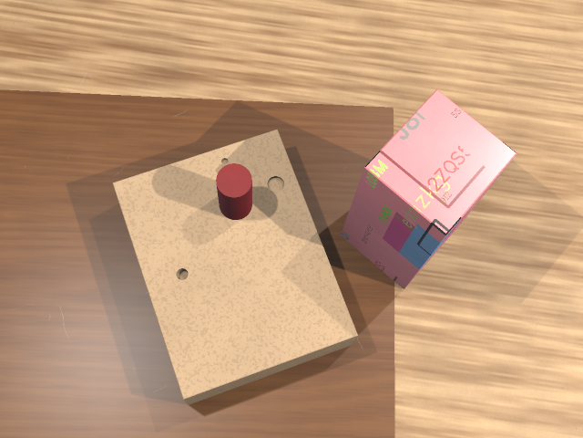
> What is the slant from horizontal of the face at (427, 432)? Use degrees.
0
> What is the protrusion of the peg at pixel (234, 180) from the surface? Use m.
0.052
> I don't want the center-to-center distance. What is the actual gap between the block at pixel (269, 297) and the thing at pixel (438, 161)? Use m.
0.024
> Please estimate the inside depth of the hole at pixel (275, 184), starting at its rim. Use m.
0.003
